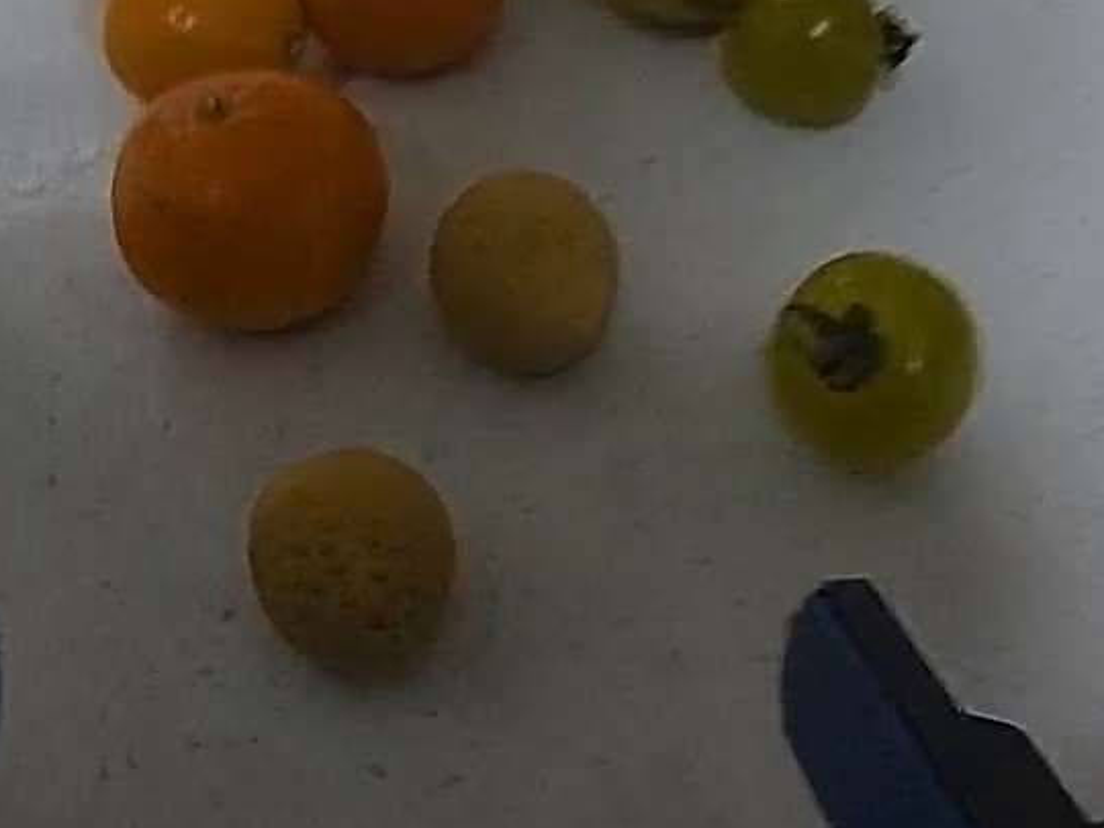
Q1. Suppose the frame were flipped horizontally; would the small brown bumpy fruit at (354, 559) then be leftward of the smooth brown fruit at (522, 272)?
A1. No.

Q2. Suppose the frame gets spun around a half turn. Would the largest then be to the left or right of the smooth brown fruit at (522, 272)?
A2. Right.

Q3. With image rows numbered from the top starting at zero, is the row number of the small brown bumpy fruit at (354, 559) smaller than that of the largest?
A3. No.

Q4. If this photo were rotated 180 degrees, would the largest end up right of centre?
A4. Yes.

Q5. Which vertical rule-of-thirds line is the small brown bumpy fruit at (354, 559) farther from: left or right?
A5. Right.

